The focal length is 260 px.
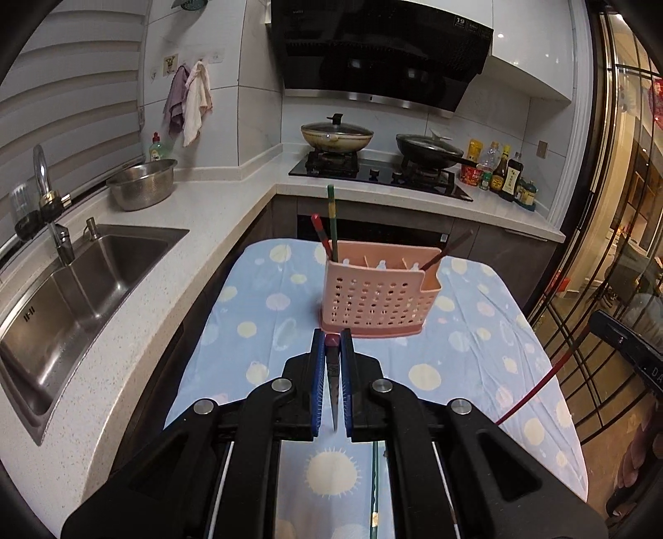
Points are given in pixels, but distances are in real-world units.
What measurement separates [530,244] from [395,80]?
3.229 feet

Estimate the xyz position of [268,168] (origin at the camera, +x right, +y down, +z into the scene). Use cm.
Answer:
(-27.0, -43.0, 100.4)

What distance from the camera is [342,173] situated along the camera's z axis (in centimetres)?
98.2

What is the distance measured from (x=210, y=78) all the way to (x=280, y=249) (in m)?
0.68

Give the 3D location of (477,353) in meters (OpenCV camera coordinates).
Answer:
(0.265, 0.155, 0.394)

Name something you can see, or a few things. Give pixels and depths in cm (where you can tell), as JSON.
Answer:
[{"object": "pale blue dotted tablecloth", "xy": [475, 331], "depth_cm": 44.1}, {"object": "dark chopstick", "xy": [332, 386]}, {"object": "brown chopstick", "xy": [449, 249]}, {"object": "green chopstick", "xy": [374, 484], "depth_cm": 22.2}, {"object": "pink perforated utensil holder", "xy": [374, 298], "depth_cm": 37.0}]

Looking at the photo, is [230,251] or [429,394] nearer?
[429,394]

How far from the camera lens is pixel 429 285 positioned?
41.0 centimetres

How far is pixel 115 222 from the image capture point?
561 mm

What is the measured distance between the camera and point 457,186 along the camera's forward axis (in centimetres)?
104.1

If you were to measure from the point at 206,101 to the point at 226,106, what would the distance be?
0.258 feet

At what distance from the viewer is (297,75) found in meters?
0.97

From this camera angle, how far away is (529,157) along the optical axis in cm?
105.1

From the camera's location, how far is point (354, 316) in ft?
1.28

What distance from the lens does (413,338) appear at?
0.42m

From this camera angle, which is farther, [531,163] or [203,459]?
[531,163]

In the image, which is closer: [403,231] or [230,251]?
[230,251]

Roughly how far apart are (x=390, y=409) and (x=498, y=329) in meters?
0.51
